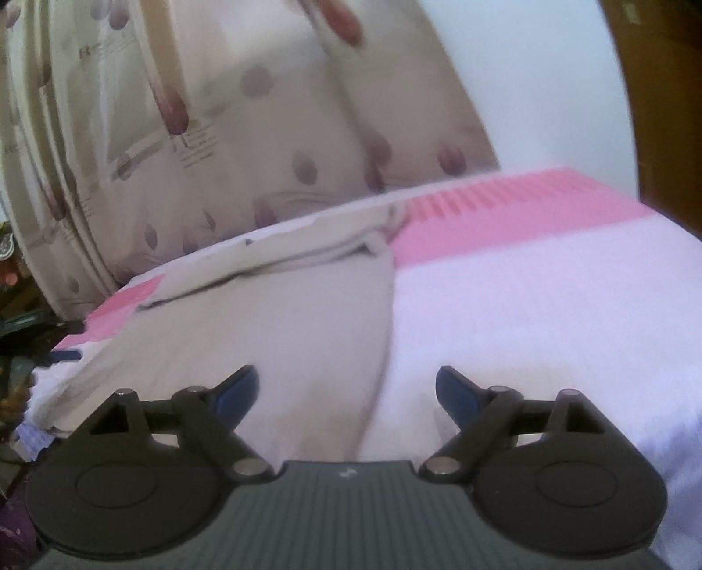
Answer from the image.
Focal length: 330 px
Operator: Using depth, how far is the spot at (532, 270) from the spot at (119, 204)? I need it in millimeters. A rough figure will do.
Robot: 1009 millimetres
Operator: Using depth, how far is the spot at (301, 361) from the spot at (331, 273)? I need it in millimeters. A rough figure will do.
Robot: 143 millimetres
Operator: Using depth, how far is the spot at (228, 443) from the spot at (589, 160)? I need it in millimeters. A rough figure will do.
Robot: 842 millimetres
